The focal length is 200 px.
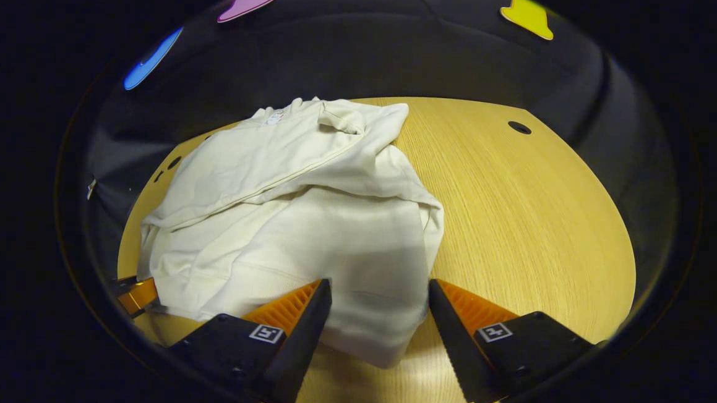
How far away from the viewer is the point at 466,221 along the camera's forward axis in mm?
184

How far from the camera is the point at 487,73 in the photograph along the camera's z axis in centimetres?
29.2

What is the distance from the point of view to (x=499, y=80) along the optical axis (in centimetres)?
30.0

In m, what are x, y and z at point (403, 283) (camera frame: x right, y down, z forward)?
(0.033, 0.070, 0.135)

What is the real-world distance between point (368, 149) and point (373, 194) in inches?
2.55

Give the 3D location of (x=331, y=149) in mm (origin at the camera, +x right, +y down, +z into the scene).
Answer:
(-36, -77, 252)

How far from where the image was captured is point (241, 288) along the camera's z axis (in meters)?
0.12

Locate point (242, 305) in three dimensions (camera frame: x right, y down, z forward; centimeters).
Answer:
(-9.1, 8.9, 11.3)

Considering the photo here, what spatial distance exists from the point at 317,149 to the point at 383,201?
0.14 metres

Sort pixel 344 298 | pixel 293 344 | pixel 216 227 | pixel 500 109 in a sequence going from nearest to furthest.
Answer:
pixel 293 344 → pixel 344 298 → pixel 216 227 → pixel 500 109

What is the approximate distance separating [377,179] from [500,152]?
22.6cm

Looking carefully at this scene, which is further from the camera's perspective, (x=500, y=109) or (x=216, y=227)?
(x=500, y=109)

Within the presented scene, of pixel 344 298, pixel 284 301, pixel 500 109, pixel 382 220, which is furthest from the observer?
pixel 500 109

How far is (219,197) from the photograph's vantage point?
8.81 inches

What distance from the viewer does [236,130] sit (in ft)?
1.05

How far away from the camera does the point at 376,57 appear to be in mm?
293

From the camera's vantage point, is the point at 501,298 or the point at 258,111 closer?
the point at 501,298

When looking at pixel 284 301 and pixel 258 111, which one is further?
pixel 258 111

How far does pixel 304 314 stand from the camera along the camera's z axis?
0.09m

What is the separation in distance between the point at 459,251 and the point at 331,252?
0.12 m

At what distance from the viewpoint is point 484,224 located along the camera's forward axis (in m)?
0.18

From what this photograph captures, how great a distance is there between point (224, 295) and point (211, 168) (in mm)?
257

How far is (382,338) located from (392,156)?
21.5cm
